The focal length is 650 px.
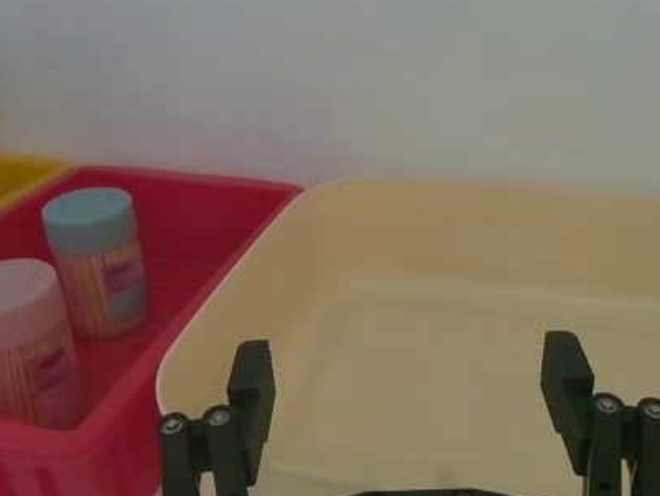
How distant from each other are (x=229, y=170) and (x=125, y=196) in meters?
0.097

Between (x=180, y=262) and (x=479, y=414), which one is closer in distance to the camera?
(x=479, y=414)

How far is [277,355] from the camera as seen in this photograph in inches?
14.99

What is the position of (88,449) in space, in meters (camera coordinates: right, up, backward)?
(-0.087, -0.072, -0.243)

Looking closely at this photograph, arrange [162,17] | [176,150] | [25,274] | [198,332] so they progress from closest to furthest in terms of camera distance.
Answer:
[198,332] < [25,274] < [162,17] < [176,150]

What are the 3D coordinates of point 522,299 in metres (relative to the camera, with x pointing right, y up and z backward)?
(0.127, -0.034, -0.423)

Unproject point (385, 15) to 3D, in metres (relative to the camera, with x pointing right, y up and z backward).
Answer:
(0.035, 0.143, -0.393)

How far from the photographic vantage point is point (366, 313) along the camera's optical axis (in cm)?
42.4

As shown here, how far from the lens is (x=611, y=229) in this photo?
393mm

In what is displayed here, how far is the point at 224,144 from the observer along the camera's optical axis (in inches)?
18.34

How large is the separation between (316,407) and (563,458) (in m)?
0.128

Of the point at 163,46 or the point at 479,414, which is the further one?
the point at 163,46

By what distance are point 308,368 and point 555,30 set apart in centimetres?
24.5

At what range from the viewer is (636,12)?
35.1cm

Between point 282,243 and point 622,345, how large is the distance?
8.43 inches

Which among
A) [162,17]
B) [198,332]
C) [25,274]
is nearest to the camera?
[198,332]

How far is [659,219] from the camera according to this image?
382 mm

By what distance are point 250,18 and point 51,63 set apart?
162 mm

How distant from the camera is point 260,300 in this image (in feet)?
1.180

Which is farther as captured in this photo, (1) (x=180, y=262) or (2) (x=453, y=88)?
(1) (x=180, y=262)

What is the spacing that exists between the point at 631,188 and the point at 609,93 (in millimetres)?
64

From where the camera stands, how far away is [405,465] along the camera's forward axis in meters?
0.317

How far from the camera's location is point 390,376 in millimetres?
372
